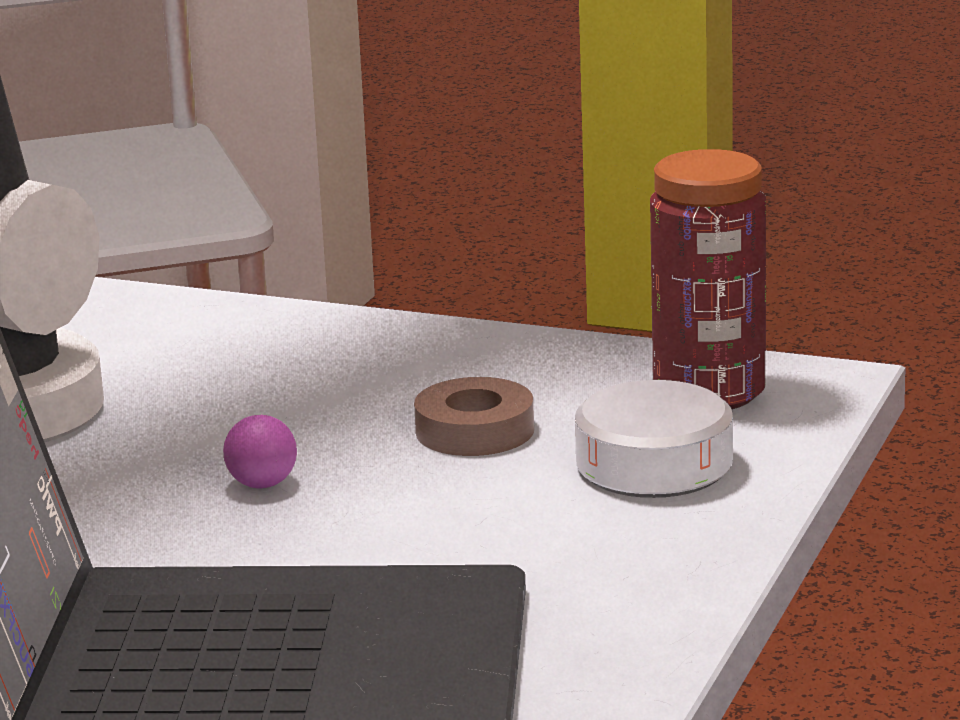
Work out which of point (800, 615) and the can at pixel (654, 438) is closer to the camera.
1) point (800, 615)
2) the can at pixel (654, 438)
2)

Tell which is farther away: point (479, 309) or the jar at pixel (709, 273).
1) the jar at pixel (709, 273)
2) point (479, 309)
2)

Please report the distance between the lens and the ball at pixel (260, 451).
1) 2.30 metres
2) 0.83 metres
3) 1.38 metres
3)

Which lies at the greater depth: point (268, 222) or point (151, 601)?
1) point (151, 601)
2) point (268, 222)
2)

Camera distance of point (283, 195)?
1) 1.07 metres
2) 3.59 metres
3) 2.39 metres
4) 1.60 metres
2)

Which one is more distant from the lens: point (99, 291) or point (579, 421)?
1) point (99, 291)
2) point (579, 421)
1)

